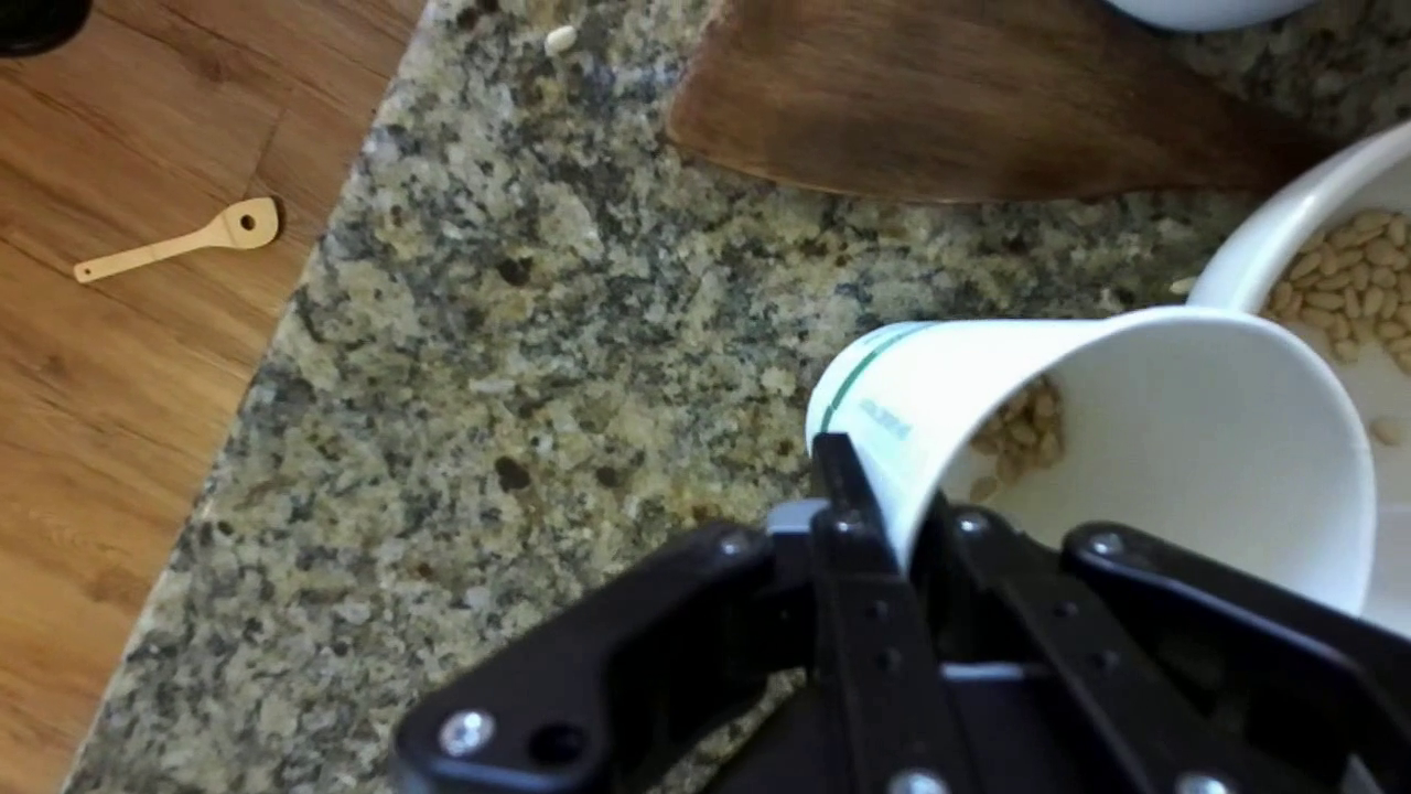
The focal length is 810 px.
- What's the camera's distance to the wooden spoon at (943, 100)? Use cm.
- ~21.5 cm
